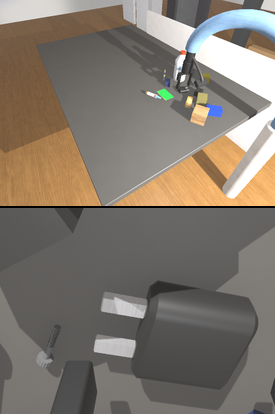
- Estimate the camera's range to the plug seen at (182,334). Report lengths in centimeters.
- Approximately 11.7 cm.
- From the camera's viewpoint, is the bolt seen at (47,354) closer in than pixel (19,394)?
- yes
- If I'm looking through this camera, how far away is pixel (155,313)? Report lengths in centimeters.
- About 11.2 cm from the camera.
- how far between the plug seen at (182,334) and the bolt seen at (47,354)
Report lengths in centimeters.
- About 6.4 cm, straight-line.
